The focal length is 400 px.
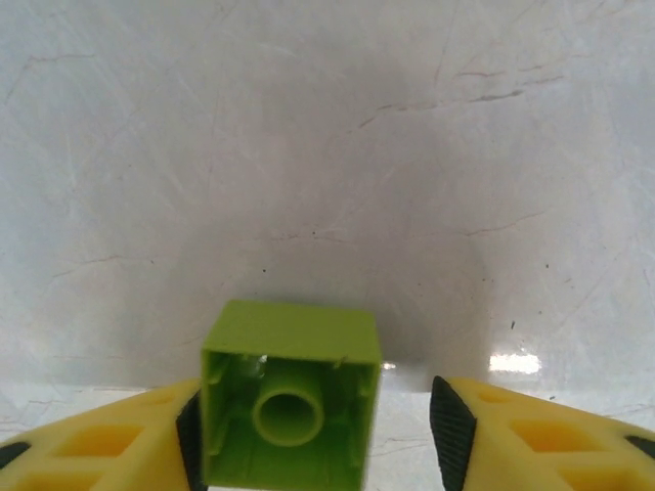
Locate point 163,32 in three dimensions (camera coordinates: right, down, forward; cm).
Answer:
(-3.0, -4.1, 7.6)

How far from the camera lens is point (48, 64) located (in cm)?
7.8

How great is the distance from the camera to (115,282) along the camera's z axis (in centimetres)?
9.1

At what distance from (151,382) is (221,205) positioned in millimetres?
49

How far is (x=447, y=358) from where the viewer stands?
0.314 ft

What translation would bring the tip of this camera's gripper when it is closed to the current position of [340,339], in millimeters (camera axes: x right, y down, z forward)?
(3, -17, -14)

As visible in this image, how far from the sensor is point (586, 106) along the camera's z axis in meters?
0.078

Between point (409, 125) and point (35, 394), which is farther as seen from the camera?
point (35, 394)

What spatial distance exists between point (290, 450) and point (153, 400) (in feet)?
0.098

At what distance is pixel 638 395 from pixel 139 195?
12.6cm

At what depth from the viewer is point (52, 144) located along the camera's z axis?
0.271 ft

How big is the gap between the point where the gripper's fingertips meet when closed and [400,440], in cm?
2.6

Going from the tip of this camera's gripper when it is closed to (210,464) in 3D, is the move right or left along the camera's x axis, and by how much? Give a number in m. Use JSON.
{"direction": "left", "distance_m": 0.023}

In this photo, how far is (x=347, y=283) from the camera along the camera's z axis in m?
0.090

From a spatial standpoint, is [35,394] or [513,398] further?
[35,394]

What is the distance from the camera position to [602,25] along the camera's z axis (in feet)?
0.242

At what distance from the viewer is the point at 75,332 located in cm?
9.6

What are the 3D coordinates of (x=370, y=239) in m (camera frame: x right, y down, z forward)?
(0.011, -0.002, 0.087)

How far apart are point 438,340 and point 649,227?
0.167ft

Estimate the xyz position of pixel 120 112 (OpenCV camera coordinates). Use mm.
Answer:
(-41, -27, 80)

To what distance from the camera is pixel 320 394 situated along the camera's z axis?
8.1 centimetres

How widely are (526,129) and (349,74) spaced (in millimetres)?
37

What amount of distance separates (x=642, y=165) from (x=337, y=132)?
0.063 metres
